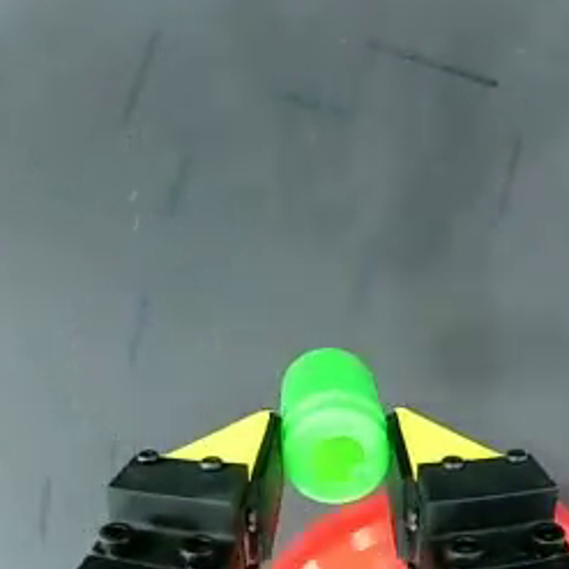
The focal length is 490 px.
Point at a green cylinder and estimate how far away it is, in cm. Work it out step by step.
Location: (335, 420)
Edges: (284, 433), (385, 418)
Size in the image = sqrt((385 - 284)^2 + (433 - 418)^2) = 102 px
Physical size: about 2.7 cm
Depth = focal length * physical size / size in the image = 490 * 2.7 / 102 = 13.0 cm
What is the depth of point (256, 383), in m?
0.19
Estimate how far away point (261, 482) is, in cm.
10.6
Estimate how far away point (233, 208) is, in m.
0.19
